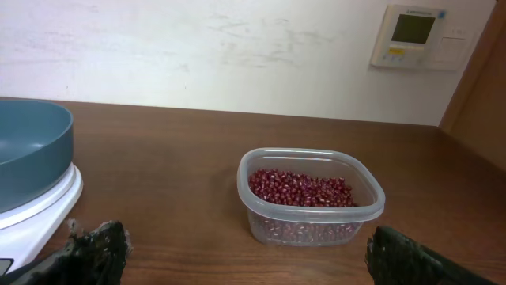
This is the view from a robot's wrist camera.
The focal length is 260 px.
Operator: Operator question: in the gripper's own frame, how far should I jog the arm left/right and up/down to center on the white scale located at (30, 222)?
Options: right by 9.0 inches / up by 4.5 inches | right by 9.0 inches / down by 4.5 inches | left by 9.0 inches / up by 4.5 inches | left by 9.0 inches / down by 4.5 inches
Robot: left by 9.0 inches / down by 4.5 inches
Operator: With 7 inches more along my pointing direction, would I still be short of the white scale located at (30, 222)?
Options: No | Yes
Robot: No
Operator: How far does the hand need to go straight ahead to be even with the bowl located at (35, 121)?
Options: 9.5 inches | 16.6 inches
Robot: 9.5 inches
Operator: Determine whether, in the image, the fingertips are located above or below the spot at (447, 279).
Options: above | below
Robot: above
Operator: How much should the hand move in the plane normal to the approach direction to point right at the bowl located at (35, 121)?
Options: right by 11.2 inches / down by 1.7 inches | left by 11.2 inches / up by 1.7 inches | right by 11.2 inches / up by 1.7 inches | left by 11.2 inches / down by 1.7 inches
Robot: left by 11.2 inches / down by 1.7 inches
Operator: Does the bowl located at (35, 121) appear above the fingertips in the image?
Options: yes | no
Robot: yes
